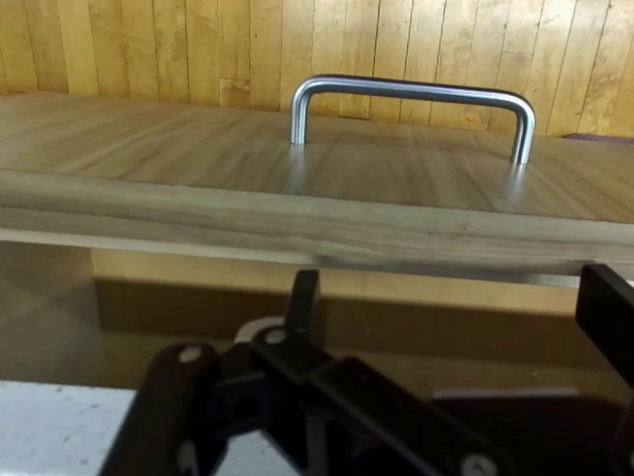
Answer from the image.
Q: From the camera, how far is pixel [570, 423]?
A: 3.4 inches
Q: depth from camera for pixel [528, 84]
A: 33.0 inches
Q: Depth estimate for pixel [186, 450], please.
A: 3.3 inches
Q: distance from camera to pixel [349, 410]?
A: 3.3 inches
Q: If I'm looking through this camera, how far away is pixel [71, 35]?
A: 35.3 inches
Q: Could you figure out which of pixel [543, 409] and pixel [407, 262] is farther away?
A: pixel [407, 262]
Q: How far are pixel [570, 423] and pixel [349, 410] from each other?
A: 1.6 inches
